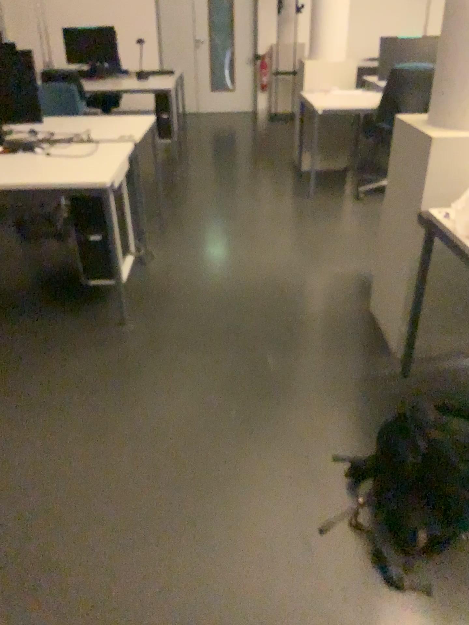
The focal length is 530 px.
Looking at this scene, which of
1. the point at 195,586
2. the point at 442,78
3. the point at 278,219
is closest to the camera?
the point at 195,586

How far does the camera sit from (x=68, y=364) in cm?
239

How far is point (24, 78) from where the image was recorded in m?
2.76

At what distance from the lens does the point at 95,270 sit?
2.69 metres

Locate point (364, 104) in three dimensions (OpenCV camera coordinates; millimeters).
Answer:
(1139, -1752, 4613)

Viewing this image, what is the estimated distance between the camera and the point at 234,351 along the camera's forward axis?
2.46 meters

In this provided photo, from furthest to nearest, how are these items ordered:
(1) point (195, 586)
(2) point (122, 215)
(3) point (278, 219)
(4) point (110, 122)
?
1. (3) point (278, 219)
2. (4) point (110, 122)
3. (2) point (122, 215)
4. (1) point (195, 586)

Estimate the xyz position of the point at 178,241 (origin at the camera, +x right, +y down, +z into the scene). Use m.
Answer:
(-0.38, -0.44, 3.65)

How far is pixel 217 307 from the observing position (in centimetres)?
283

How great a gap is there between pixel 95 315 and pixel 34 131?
124 centimetres

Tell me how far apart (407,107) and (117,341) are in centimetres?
287

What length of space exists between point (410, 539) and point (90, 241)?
6.35 ft

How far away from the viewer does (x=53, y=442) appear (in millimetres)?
1935

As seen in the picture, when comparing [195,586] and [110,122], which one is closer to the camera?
[195,586]

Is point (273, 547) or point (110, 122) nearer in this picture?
point (273, 547)

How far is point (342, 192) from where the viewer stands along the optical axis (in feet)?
15.1

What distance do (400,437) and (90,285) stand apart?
1965 mm

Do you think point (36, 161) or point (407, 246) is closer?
point (407, 246)

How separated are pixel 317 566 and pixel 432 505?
369mm

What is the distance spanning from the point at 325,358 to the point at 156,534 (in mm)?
1122

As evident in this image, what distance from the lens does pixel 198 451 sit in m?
1.88

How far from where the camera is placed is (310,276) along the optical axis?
3.13 m

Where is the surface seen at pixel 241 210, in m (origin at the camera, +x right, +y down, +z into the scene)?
(0.07, -0.77, 4.23)
